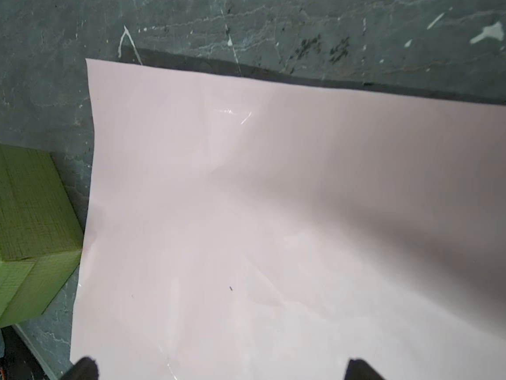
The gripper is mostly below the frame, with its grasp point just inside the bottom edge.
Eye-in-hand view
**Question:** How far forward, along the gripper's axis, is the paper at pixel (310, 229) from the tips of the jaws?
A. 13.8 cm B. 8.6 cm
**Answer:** B.

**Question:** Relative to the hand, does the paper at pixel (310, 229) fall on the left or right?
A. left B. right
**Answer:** B.

